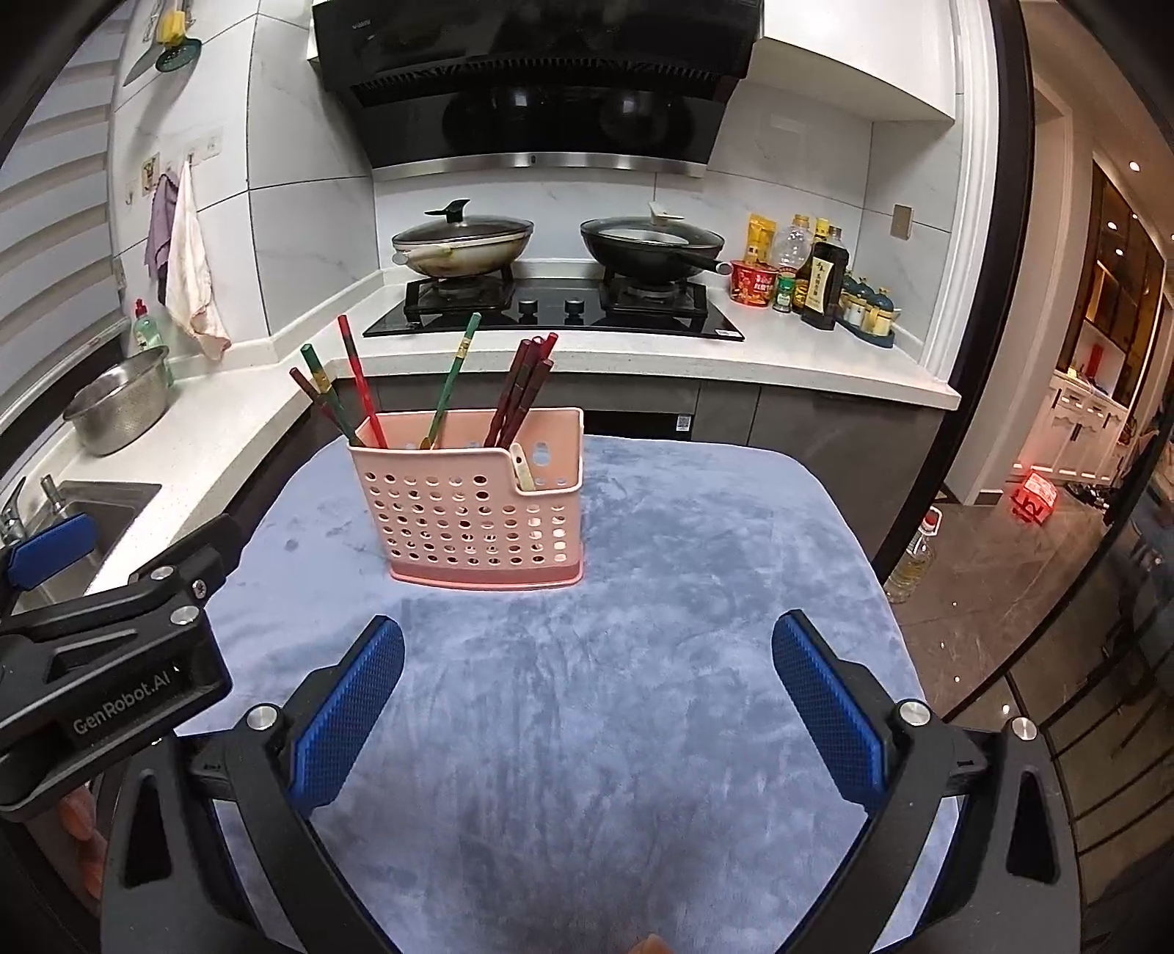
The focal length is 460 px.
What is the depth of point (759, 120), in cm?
87.4
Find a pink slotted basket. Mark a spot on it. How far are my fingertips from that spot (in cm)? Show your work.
Where the fingertips would meet: at (593, 618), depth ~ 12.9 cm
Pink slotted basket: at (454, 518), depth ~ 35.2 cm
Ahead = object depth - fingertip depth = 35.2 - 12.9 = 22.3 cm
Right of the fingertips ~ -10.9 cm
Down from the fingertips ~ -1.6 cm
Straight-line distance = sqrt(ahead**2 + right**2 + down**2) = sqrt(22.3**2 + (-10.9)**2 + (-1.6)**2) = 24.9 cm
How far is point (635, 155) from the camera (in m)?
0.909
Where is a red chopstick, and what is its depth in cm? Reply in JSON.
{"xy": [344, 326], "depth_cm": 33.1}
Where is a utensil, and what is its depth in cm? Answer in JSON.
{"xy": [462, 349], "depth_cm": 34.4}
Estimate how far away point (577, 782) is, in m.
0.262
